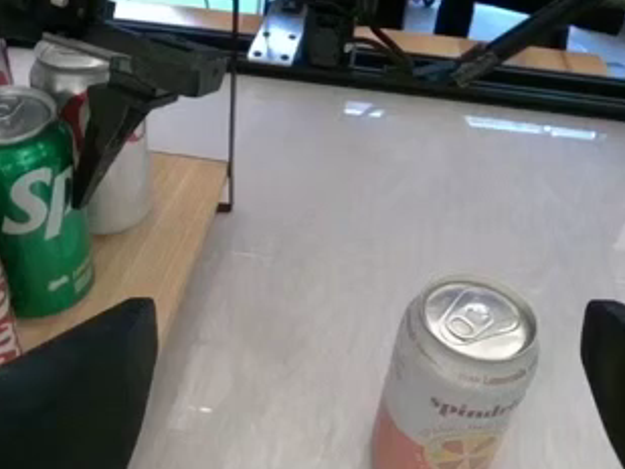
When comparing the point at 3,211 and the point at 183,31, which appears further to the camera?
the point at 183,31

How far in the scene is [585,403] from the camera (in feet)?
1.368

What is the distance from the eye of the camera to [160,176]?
477 mm

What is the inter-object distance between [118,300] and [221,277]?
101mm

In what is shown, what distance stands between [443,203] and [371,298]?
13.8 centimetres

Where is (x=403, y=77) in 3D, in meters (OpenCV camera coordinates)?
(0.096, -0.168, 0.699)

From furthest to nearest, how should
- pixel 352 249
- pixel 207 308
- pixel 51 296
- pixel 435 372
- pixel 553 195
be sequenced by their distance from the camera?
pixel 553 195, pixel 352 249, pixel 207 308, pixel 51 296, pixel 435 372

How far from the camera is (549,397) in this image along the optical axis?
0.419m

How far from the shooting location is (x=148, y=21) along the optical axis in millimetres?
771

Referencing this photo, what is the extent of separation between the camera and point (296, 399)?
0.400 metres

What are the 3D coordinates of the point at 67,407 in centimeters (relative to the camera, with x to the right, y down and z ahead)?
(-2.8, 2.0, 7.5)

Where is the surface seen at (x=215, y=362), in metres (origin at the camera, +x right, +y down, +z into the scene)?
(-0.062, 0.081, 0.414)

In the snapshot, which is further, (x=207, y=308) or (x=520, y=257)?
(x=520, y=257)

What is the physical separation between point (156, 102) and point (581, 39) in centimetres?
73.1

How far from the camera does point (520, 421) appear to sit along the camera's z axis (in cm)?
40.3

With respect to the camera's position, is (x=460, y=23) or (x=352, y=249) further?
(x=460, y=23)

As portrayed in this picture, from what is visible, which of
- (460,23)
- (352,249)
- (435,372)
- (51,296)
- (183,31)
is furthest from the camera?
(460,23)

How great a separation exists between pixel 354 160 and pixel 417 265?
141mm

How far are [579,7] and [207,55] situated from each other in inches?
18.60

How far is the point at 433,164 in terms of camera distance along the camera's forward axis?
607 millimetres

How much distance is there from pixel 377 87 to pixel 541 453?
16.96 inches

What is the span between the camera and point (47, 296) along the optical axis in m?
0.352

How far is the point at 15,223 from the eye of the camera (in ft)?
1.024
